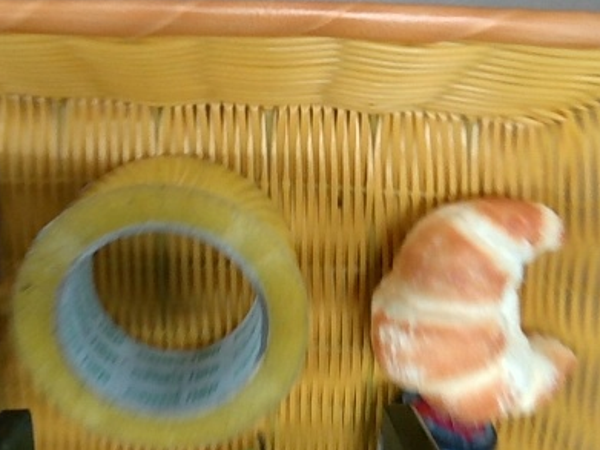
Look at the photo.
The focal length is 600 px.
Which way does the tape slide in the picture if it's pulled toward the croissant, right or left?

Right

Name the side of the tape where the croissant isn't, right or left.

Left

